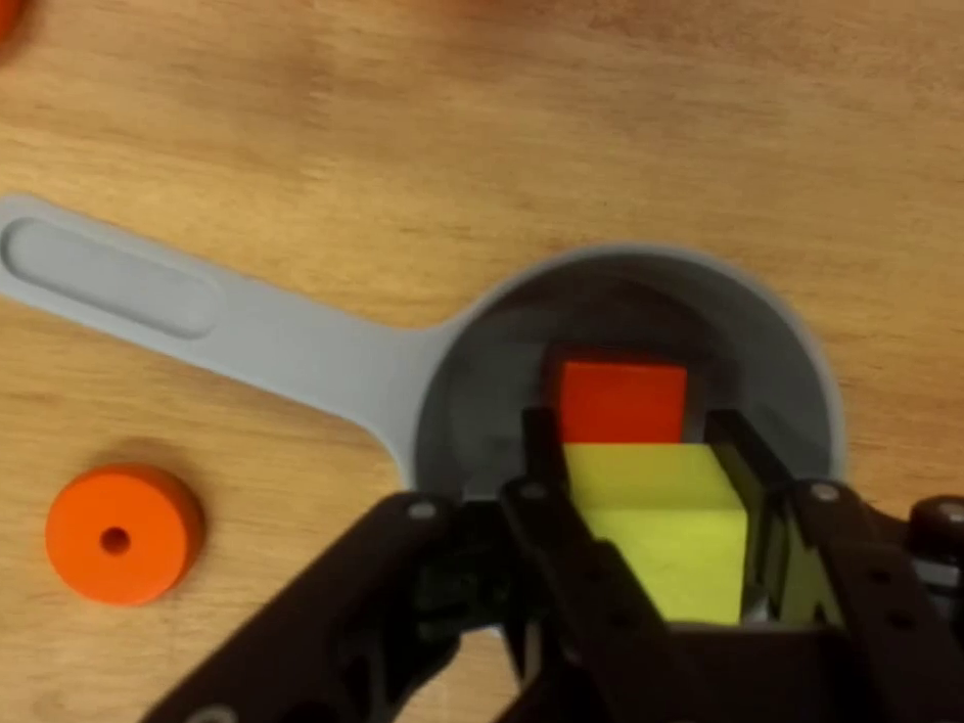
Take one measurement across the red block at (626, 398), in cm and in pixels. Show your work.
Physical span: about 2.9 cm
Opposite edges: (558, 398), (686, 398)
Span in the image = 686 - 558 = 128 px
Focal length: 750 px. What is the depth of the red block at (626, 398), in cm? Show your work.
Distance = focal length * physical span / span in the image = 750 * 2.9 / 128 = 17.0 cm
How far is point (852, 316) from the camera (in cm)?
20.3
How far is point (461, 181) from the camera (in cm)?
19.1
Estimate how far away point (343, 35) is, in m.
0.184
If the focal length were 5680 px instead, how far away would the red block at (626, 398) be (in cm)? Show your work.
Distance = focal length * physical span / span in the image = 5680 * 2.9 / 128 = 128.7 cm
